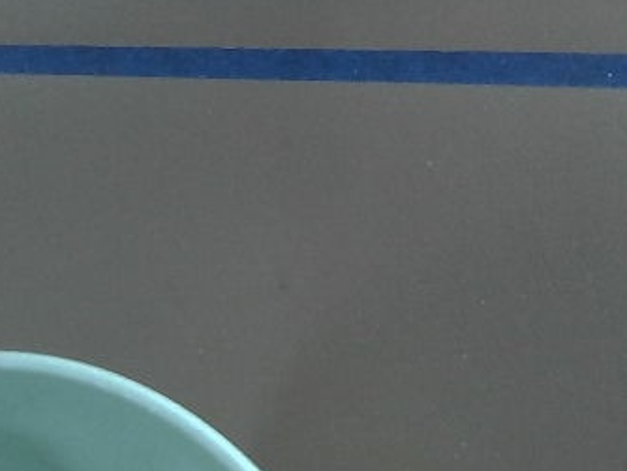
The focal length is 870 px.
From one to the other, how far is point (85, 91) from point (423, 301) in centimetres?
12.7

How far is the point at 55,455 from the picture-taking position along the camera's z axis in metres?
0.192

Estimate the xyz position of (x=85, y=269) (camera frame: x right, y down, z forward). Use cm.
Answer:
(-7.0, 1.0, 26.6)

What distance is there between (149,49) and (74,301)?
8.3cm

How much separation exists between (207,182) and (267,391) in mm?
65

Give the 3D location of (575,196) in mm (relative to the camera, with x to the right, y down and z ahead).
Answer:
(71, -11, 238)

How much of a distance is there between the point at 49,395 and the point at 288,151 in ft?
0.349

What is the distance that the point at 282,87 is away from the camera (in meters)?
0.263

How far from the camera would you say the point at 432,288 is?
0.241 metres

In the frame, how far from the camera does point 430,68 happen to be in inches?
10.00

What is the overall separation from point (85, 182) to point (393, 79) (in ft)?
0.329

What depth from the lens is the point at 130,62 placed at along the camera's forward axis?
276 mm

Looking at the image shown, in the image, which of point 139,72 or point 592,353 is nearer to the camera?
point 592,353

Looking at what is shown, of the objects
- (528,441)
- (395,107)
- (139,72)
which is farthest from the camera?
(139,72)

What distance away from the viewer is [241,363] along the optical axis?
0.249 m

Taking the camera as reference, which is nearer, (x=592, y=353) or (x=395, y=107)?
(x=592, y=353)

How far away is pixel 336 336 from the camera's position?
0.802 ft

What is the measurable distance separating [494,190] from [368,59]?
55 millimetres

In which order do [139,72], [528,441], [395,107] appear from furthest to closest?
[139,72] → [395,107] → [528,441]

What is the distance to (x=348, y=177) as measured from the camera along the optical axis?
25.3 cm

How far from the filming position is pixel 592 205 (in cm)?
23.7

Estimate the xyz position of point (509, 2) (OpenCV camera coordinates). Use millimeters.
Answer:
(56, -67, 253)
